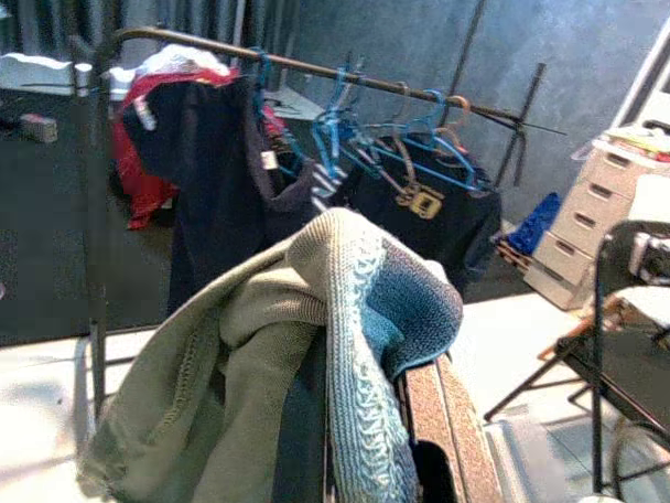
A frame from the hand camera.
So how far away from us is point (657, 280) in this picture in millimeters? No need to be exact. Format: JSON Answer: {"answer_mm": 1049}
From where this photo was taken, how far away is point (204, 421) in millimeters? No need to be exact. Format: JSON Answer: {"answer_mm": 134}
Say the depth of point (589, 363). Report lengths in millimeters. No need to be exact. Format: JSON Answer: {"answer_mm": 1059}
